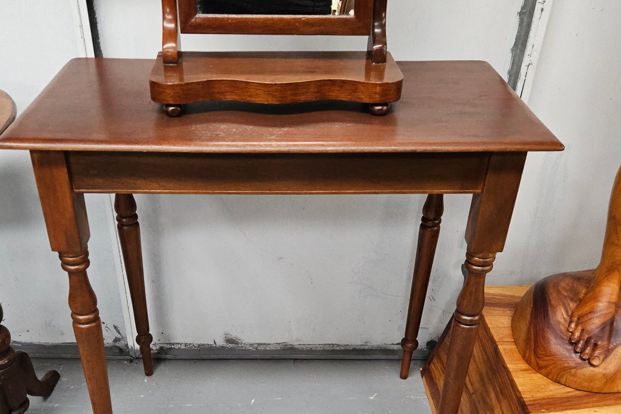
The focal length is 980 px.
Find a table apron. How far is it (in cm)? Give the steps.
Position in the image: (276, 171)
Endpoints: (69, 171), (485, 174)
Span in pixels = √((485 − 69)² + (174 − 171)²) = 416 px
Physical span ≈ 63.3 cm
Distance = focal length × physical span / span in pixels = 980 × 63.3 / 416 = 149.1 cm
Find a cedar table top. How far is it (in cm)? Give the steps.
Position in the image: (293, 127)
Endpoints: (17, 119), (560, 145)
Span in pixels = √((560 − 17)² + (145 − 119)²) = 544 px
Physical span ≈ 83.2 cm
Distance = focal length × physical span / span in pixels = 980 × 83.2 / 544 = 149.9 cm
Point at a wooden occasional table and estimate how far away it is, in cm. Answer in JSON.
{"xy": [276, 158], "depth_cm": 147.7}
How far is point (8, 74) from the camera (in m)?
1.86
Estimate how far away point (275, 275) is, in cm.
212.1
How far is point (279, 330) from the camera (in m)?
2.22
